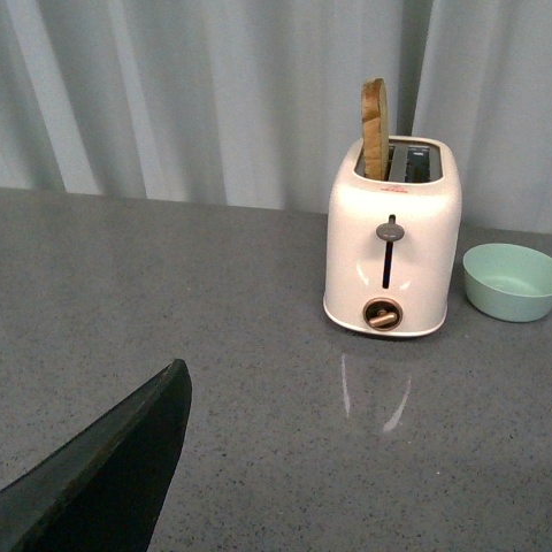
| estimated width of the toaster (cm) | 11.9 |
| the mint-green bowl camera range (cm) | 58.5 |
